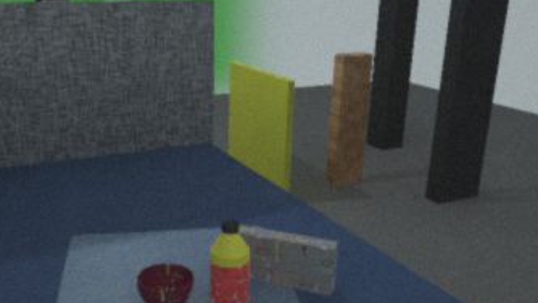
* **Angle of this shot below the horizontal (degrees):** 17 deg
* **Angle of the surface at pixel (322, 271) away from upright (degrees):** 1 deg
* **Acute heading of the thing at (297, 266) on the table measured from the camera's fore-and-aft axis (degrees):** 73 deg
